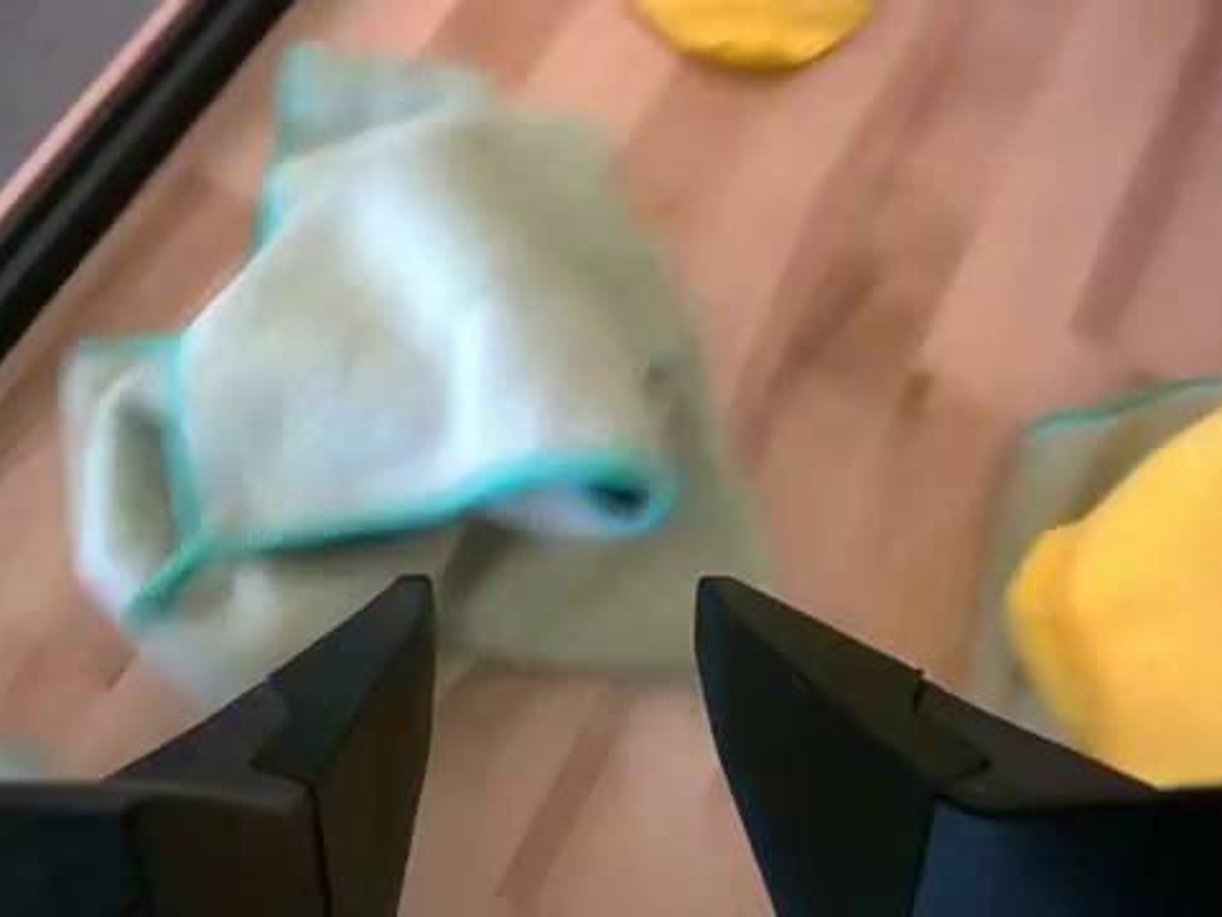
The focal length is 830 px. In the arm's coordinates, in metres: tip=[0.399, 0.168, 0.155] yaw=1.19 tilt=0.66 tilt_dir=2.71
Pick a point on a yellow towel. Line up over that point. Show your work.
Yellow towel: at (1157, 587)
Going straight down, the gripper lands at: (507, 679)
Error right in the image ≈ 0.163 m
Error up in the image ≈ 0.019 m
Image right, in the arm's axes = (cos(yaw), sin(yaw)) = (cos(1.19), sin(1.19)) = (0.372, 0.928)
Image up, in the arm's axes = (-sin(yaw), cos(yaw)) = (-0.928, 0.372)
Move = error right × image right + error up × image up = 0.163 × (0.372, 0.928) + 0.019 × (-0.928, 0.372) = (0.043, 0.158) m
New position = tip + move = (0.399, 0.168) + (0.043, 0.158) = (0.442, 0.326) m
Length of the move = √(0.043² + 0.158²) = 0.164 m
Lined up already (within 0.02 m)? 0.164 ≥ 0.02, so no
